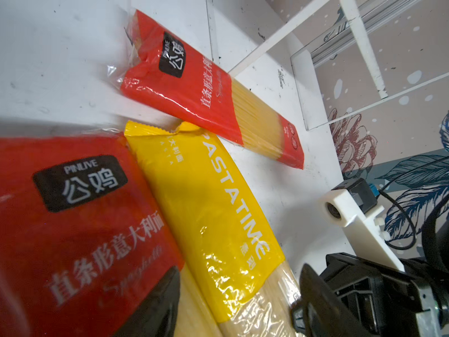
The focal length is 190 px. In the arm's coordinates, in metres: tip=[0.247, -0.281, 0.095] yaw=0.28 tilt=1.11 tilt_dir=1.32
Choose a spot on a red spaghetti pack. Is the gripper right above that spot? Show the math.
Red spaghetti pack: pixel (173, 80)
Where the gripper would land: (157, 267)
Offset right in the picture ≈ -0.025 m (measured in the arm's xy plane; from this camera angle, the point appears right of the landing spot)
Offset up in the picture ≈ 0.141 m
Picture right, in the arm's axes = (cos(yaw), sin(yaw)) = (cos(0.28), sin(0.28)) = (0.961, 0.276)
Picture up, in the arm's axes = (-sin(yaw), cos(yaw)) = (-0.276, 0.961)
Move = offset right × picture right + offset up × picture up = -0.025 × (0.961, 0.276) + 0.141 × (-0.276, 0.961) = (-0.063, 0.129) m
New position = tip + move = (0.247, -0.281) + (-0.063, 0.129) = (0.184, -0.152) m
Length of the move = √((-0.063)² + 0.129²) = 0.144 m
Lined up (within 0.02 m)? 0.144 ≥ 0.02, so no
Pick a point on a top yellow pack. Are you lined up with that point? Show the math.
Top yellow pack: pixel (215, 216)
Where the gripper would land: (157, 267)
Offset right in the picture ≈ 0.026 m
Offset up in the picture ≈ 0.035 m
Picture right, in the arm's axes = (cos(yaw), sin(yaw)) = (cos(0.28), sin(0.28)) = (0.961, 0.276)
Picture up, in the arm's axes = (-sin(yaw), cos(yaw)) = (-0.276, 0.961)
Move = offset right × picture right + offset up × picture up = 0.026 × (0.961, 0.276) + 0.035 × (-0.276, 0.961) = (0.015, 0.041) m
New position = tip + move = (0.247, -0.281) + (0.015, 0.041) = (0.262, -0.240) m
Length of the move = √(0.015² + 0.041²) = 0.044 m
Lined up (within 0.02 m)? 0.044 ≥ 0.02, so no
